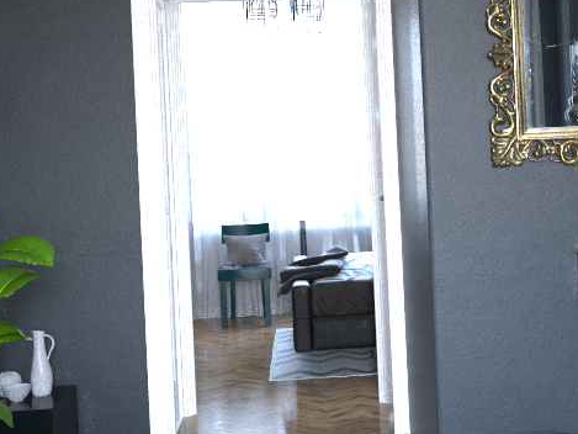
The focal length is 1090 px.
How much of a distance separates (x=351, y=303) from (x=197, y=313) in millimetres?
3002

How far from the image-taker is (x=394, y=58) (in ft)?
15.5

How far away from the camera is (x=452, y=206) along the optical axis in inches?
148

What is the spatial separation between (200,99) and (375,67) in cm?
382

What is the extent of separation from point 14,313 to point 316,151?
15.7ft

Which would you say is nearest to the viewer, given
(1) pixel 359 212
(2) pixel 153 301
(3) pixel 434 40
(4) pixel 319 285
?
(3) pixel 434 40

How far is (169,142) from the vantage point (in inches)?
225

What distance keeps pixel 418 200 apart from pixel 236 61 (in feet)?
18.3

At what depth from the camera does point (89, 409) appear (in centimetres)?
494

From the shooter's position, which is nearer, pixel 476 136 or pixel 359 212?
pixel 476 136

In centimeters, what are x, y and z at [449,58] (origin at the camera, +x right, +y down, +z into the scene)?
(55, -55, 372)

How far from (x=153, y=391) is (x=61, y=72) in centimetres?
145

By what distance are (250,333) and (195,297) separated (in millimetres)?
1092

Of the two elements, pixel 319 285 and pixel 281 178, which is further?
pixel 281 178

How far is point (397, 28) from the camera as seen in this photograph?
454 cm

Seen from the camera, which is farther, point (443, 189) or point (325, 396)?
point (325, 396)

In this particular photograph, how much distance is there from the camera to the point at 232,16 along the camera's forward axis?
30.8 feet

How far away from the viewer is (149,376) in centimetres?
490

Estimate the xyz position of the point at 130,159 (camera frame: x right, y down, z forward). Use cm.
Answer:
(-69, -25, 489)

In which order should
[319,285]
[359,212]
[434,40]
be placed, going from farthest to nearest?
[359,212], [319,285], [434,40]

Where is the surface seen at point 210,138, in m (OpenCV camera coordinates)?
(-0.67, -0.67, 9.44)

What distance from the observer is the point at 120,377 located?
4940 millimetres

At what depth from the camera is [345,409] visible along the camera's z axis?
18.9 ft
